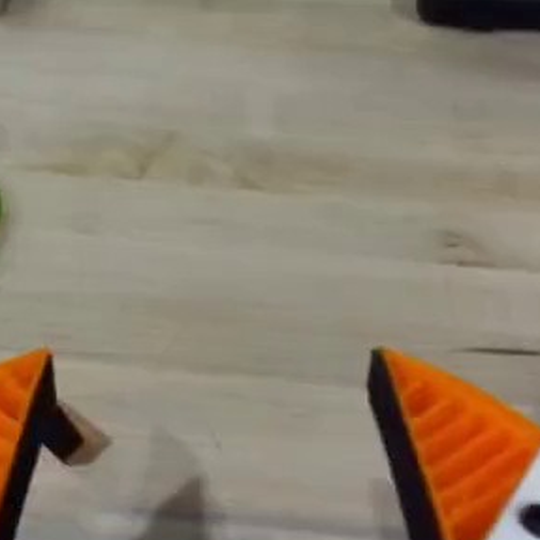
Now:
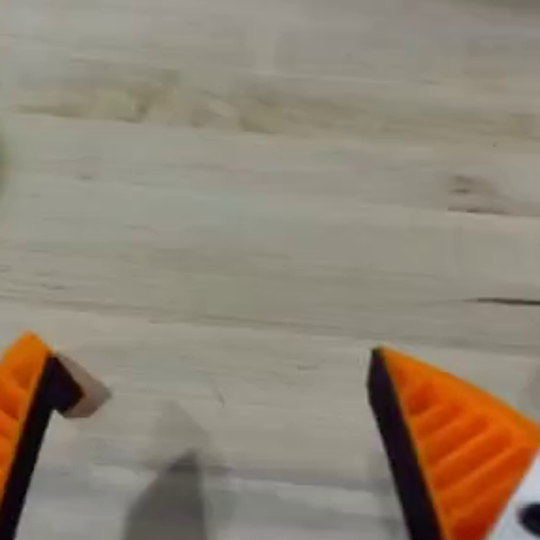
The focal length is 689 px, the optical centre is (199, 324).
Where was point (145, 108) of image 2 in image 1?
[146, 166]
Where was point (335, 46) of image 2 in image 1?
[327, 107]
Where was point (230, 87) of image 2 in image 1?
[227, 146]
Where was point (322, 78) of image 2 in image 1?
[315, 137]
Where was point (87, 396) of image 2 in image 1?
[86, 442]
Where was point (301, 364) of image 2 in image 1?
[298, 412]
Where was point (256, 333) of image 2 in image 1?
[254, 383]
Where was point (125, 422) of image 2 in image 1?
[124, 470]
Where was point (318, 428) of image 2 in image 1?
[315, 475]
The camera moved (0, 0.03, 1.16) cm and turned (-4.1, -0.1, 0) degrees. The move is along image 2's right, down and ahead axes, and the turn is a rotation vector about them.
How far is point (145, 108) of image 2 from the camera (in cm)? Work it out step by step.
In image 1: (146, 166)
Lens distortion: small
With the camera's turn undone = (146, 166) rotated by (4.1, 0.1, 0) degrees = (146, 113)
Shift in y = 113 - 108 = 5 px, too small to triangulate
Estimated depth: about 46.5 cm
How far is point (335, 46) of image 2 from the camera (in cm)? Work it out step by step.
In image 1: (327, 107)
Lens distortion: small
With the camera's turn undone = (327, 107) rotated by (4.1, 0.1, 0) degrees = (332, 51)
Shift in y = 51 - 46 = 5 px, too small to triangulate
Estimated depth: about 47.7 cm
